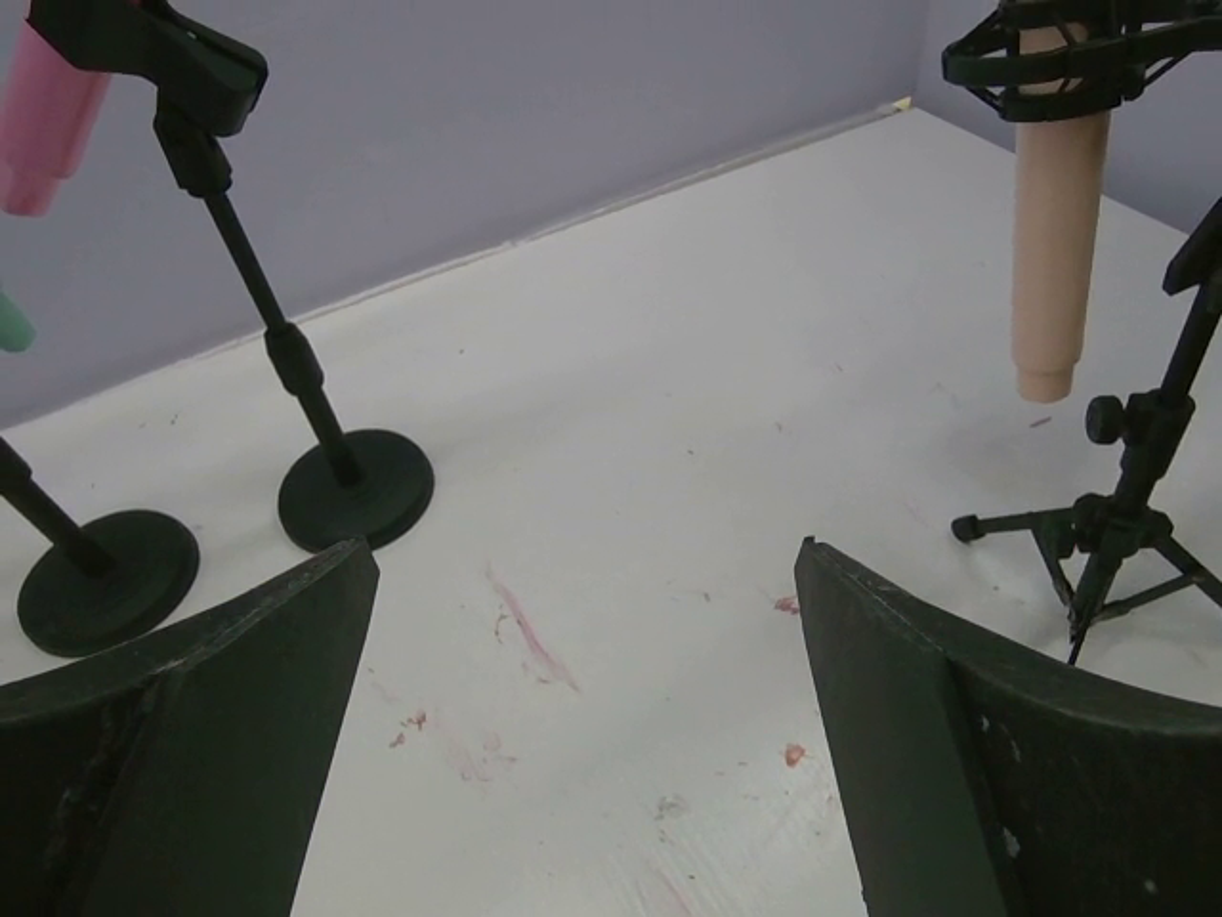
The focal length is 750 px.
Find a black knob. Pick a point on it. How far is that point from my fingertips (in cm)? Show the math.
Where the fingertips would meet: pixel (583, 562), depth ~ 14.9 cm
Black knob: pixel (1104, 411), depth ~ 32.8 cm
Ahead = object depth - fingertip depth = 32.8 - 14.9 = 17.9 cm
Right of the fingertips ~ 22.3 cm
Down from the fingertips ~ -4.4 cm
Distance = sqrt(ahead**2 + right**2 + down**2) = sqrt(17.9**2 + 22.3**2 + (-4.4)**2) = 28.9 cm
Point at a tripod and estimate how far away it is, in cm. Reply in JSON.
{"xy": [1114, 526], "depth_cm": 36.4}
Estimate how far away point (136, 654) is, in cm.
9.1
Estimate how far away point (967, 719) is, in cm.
7.9
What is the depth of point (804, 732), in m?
0.408
